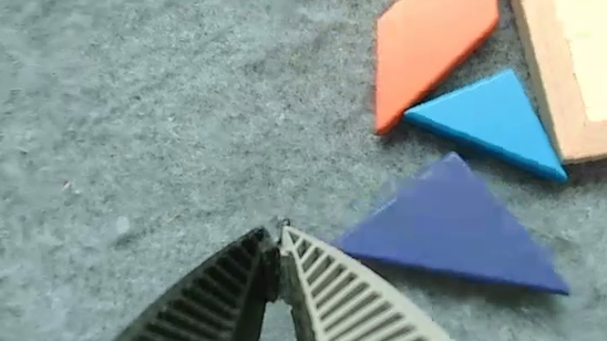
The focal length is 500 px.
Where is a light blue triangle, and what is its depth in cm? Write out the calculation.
Pixel: (490, 123)
Edge pixels: (482, 152), (514, 72)
Size in the image = √((514 - 482)² + (152 - 72)²) = 86 px
True size ≈ 2.5 cm
Depth = focal length · true size / size in the image = 500 · 2.5 / 86 = 14.5 cm
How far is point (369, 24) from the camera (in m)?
0.162
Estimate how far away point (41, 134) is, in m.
0.173
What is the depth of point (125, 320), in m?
0.158
